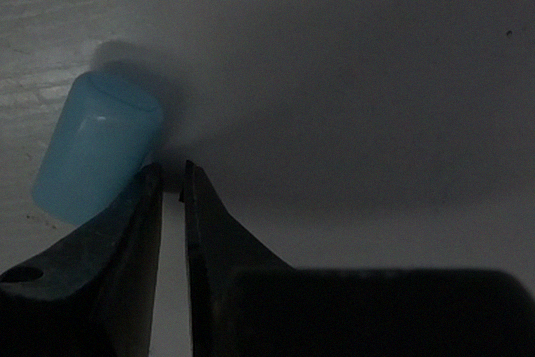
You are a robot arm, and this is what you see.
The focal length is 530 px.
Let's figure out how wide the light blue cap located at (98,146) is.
2.3 centimetres
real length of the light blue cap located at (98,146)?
4.0 centimetres
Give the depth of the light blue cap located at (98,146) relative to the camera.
12.9 centimetres
